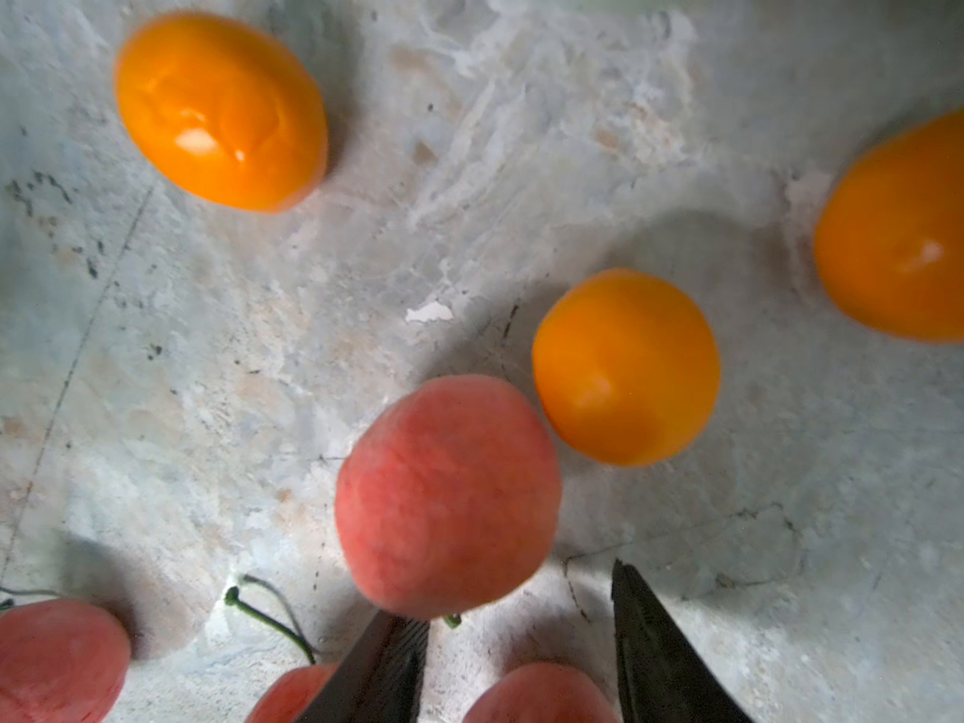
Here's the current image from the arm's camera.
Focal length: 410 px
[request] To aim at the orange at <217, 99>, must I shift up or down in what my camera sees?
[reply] Up, in the image.
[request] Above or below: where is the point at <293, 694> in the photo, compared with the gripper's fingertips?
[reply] The point at <293, 694> appears below the gripper's fingertips in the photo.
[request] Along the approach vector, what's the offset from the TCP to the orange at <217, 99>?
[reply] Looks like 1.4 centimeters.
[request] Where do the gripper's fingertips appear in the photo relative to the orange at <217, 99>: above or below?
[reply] In the photo, the gripper's fingertips are below the orange at <217, 99>.
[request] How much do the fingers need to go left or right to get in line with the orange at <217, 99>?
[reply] About 4.7 centimeters left.
